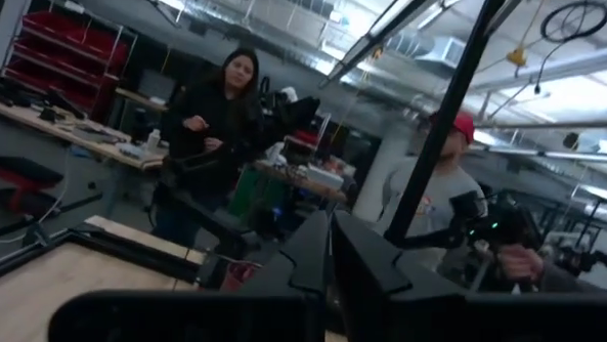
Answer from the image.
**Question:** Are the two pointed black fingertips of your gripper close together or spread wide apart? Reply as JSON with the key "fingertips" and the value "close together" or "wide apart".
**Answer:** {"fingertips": "close together"}

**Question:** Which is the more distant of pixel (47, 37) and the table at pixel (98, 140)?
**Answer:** pixel (47, 37)

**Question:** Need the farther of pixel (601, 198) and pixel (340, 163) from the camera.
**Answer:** pixel (601, 198)

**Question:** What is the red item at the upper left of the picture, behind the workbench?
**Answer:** It is a shelving rack holding red bins or trays.

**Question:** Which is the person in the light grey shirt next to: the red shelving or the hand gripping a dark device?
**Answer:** The person in the light grey shirt is next to the hand gripping a dark device.

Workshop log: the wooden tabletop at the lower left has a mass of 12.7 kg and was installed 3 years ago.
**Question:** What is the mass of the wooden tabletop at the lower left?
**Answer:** 12.7 kg

